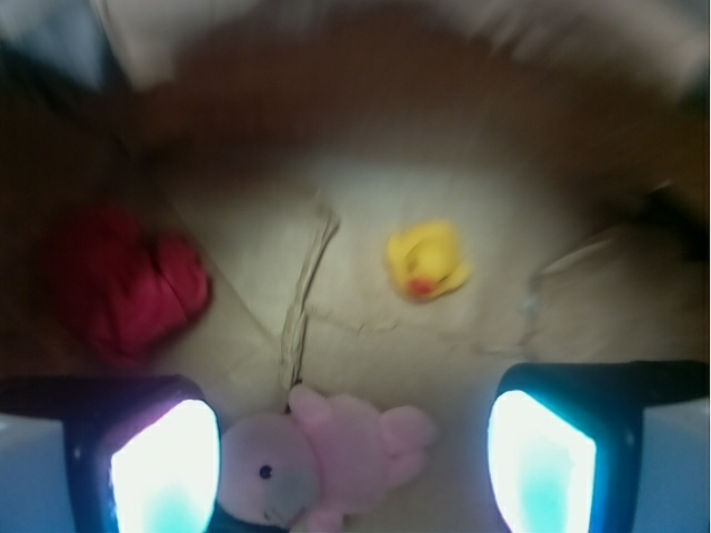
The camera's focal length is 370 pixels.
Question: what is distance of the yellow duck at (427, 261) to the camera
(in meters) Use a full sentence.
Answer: Looking through the camera, the yellow duck at (427, 261) is about 0.15 m away.

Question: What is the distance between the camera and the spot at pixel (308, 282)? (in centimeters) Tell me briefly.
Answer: The depth of the spot at pixel (308, 282) is 16 cm.

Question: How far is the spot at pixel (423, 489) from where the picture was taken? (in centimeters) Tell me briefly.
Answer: The spot at pixel (423, 489) sits 16 cm from the camera.

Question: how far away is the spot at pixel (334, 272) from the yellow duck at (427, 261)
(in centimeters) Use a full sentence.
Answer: The yellow duck at (427, 261) and the spot at pixel (334, 272) sit about 4 cm from each other.

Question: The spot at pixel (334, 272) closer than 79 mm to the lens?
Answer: No

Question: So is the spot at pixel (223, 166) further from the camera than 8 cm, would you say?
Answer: Yes

